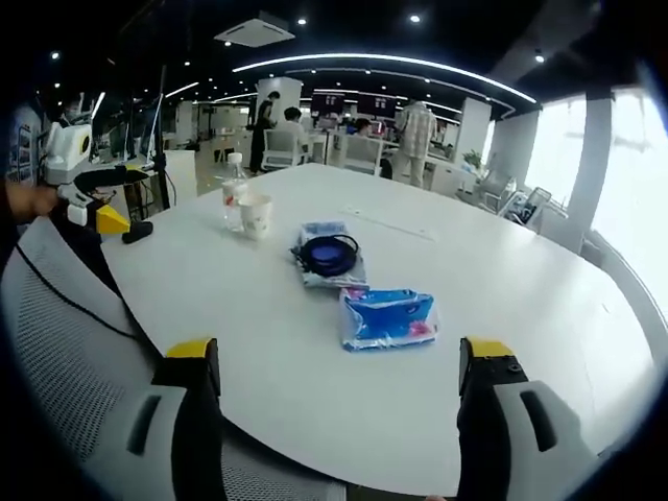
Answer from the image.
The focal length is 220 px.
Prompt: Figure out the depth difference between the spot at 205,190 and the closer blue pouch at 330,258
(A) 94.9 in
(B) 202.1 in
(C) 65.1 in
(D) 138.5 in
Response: (A) 94.9 in

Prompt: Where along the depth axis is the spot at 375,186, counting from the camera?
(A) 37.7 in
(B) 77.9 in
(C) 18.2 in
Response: (A) 37.7 in

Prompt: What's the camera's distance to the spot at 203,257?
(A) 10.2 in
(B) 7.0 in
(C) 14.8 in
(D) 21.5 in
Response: (C) 14.8 in

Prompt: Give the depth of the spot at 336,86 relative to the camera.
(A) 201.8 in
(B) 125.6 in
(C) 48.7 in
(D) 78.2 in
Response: (A) 201.8 in

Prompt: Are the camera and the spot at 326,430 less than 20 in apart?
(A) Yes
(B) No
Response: (A) Yes

